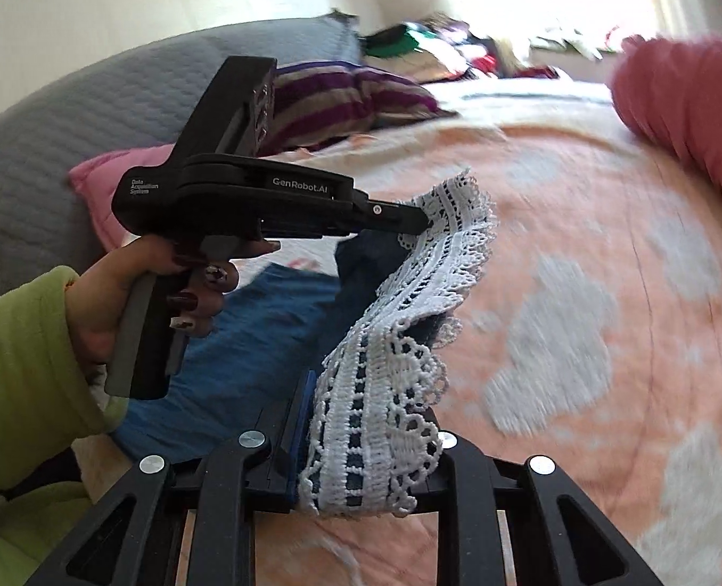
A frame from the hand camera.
[request] Taking 200 millimeters as the threshold, is the spot at pixel column 552, row 185 beyond it from the camera? Reply YES or NO.
[reply] YES
[request] How far back from the lens is the blue pants @ column 248, row 342, in mm?
[reply] 265 millimeters
